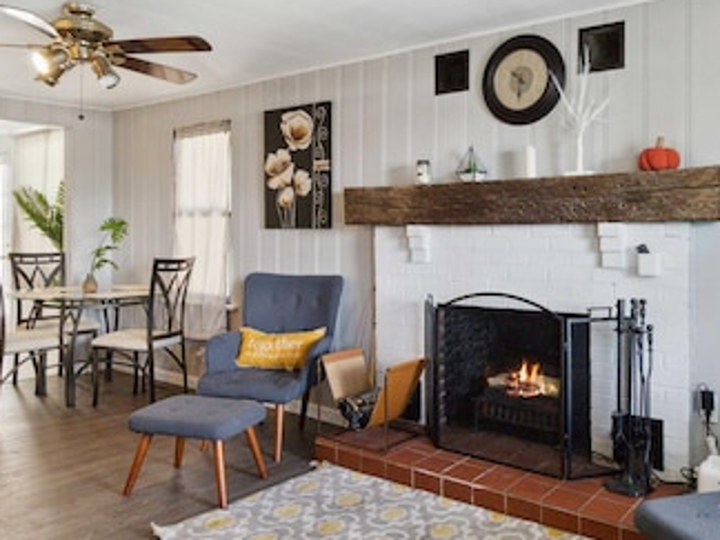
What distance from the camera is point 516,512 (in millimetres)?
2882

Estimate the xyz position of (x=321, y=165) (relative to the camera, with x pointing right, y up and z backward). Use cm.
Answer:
(-26, 72, -460)

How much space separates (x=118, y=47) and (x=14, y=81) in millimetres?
2287

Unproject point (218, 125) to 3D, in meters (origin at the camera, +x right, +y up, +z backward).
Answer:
(-1.10, 1.14, -5.33)

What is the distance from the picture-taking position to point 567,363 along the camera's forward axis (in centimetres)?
303

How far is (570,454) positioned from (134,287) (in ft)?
13.3

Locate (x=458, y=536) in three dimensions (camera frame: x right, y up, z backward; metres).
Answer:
(0.42, -1.10, -2.74)

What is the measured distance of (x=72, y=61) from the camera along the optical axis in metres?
3.27

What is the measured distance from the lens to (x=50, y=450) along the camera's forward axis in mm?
4014

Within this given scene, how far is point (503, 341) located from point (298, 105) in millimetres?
2240

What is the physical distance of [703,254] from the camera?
3.01 meters

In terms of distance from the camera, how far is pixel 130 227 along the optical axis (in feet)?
20.3

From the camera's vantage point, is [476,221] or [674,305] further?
[476,221]

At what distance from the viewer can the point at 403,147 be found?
413 centimetres

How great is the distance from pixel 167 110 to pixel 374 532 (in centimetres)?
424

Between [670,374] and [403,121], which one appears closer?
[670,374]

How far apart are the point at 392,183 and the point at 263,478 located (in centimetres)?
192

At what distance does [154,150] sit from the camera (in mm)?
5924

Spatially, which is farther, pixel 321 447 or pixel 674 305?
pixel 321 447

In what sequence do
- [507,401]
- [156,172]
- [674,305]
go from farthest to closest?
[156,172] > [507,401] > [674,305]

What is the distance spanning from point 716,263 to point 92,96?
5.00m

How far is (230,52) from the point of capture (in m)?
4.28

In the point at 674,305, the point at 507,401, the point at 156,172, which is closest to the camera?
the point at 674,305
